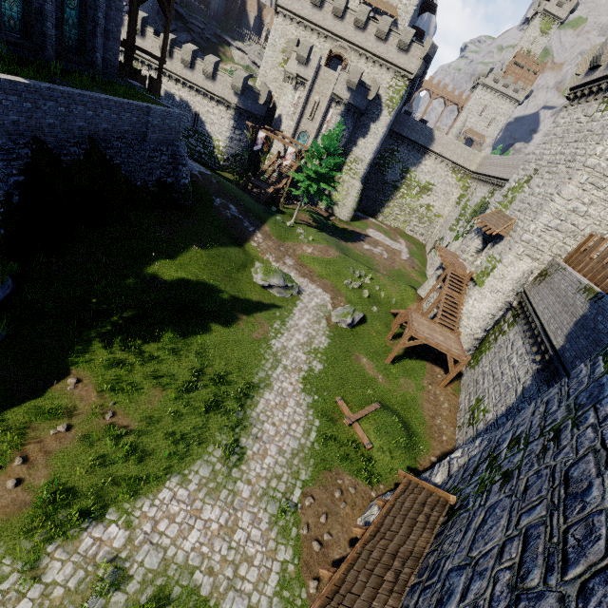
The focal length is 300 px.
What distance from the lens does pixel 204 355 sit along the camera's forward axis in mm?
15195

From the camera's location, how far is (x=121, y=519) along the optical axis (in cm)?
898

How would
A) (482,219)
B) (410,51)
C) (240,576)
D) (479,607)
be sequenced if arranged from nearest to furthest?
1. (479,607)
2. (240,576)
3. (482,219)
4. (410,51)

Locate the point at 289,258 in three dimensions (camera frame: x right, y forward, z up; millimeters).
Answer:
(-1366, 28203, 4186)

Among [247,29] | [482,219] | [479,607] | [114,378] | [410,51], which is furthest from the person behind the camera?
[247,29]

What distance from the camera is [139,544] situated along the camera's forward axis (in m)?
8.70

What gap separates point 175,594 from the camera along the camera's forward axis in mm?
8227

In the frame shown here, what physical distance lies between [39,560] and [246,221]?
83.5 ft

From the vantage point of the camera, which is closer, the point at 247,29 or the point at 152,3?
the point at 152,3

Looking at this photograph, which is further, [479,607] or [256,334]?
[256,334]

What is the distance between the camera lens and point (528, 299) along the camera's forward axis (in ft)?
63.4

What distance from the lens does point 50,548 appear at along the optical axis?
7.95 metres

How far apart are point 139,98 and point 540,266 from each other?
28253 mm

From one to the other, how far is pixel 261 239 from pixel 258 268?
22.3 ft

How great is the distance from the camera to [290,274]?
85.8ft

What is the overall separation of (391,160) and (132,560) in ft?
183

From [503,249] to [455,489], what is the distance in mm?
19332

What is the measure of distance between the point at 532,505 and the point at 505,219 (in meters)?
24.1

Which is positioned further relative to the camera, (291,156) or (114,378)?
(291,156)

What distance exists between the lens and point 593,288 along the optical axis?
13383 millimetres

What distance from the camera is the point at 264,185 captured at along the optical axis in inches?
1433

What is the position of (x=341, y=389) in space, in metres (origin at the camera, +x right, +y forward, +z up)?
(2.14, 17.31, -4.90)

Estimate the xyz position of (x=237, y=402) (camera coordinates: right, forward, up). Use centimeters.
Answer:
(-300, 1384, -448)
